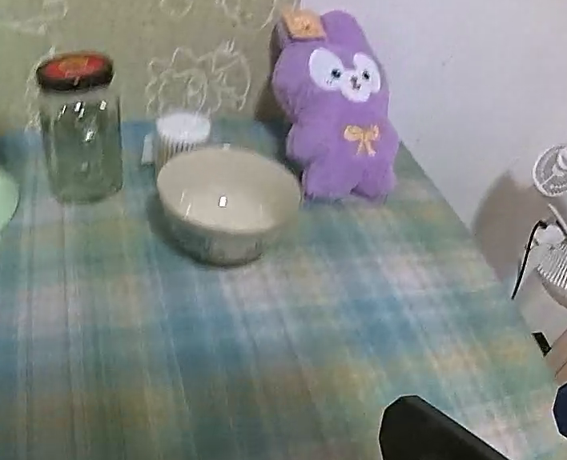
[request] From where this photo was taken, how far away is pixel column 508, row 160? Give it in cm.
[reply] 83.1
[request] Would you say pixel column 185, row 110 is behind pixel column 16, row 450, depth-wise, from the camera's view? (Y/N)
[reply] Y
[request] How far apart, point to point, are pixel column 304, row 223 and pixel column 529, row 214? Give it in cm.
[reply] 67.9
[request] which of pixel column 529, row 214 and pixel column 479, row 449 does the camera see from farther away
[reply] pixel column 529, row 214
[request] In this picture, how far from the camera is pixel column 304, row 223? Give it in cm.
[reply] 51.0
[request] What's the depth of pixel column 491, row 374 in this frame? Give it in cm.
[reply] 41.4
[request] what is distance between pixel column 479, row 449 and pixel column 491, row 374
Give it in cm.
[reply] 37.7
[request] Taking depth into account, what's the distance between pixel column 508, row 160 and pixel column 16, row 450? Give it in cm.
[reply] 86.4
